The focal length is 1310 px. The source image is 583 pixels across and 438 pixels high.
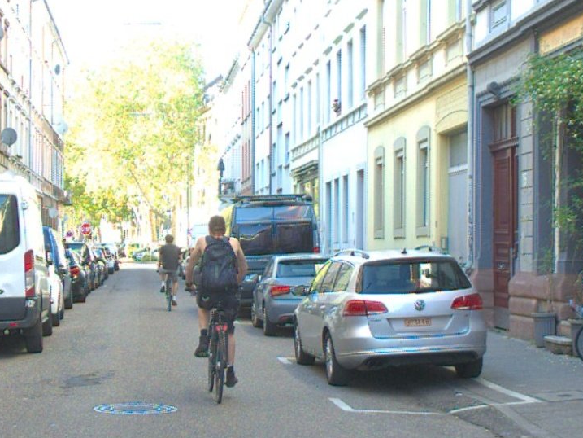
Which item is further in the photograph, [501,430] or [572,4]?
[572,4]

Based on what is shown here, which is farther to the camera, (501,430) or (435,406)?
(435,406)

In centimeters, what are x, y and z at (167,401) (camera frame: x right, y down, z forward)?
(-119, 168, 1258)

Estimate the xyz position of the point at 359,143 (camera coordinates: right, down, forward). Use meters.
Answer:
(1.87, -1.98, 36.56)

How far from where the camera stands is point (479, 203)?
77.2ft

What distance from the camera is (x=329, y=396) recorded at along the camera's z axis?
1390 centimetres

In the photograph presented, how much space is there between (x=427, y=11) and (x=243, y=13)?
4574cm

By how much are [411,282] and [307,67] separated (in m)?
32.6

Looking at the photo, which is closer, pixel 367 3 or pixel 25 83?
pixel 367 3

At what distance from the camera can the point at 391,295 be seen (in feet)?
47.8

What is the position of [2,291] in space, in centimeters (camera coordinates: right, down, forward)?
(-405, 96, 1812)

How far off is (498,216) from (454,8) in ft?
15.9

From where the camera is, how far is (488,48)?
22352 mm

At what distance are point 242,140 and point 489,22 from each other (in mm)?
54913

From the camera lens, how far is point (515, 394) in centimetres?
1367

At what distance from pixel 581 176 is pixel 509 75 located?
3.35m

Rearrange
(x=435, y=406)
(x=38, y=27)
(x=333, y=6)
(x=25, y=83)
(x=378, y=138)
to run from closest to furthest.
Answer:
(x=435, y=406)
(x=378, y=138)
(x=333, y=6)
(x=25, y=83)
(x=38, y=27)

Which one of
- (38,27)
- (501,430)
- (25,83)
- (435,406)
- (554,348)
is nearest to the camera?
(501,430)

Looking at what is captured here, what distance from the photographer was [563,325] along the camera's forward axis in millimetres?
18602

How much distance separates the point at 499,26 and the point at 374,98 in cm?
1172

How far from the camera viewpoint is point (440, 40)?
26.3 meters

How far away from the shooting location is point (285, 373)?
1620 centimetres

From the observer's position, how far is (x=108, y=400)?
1254cm
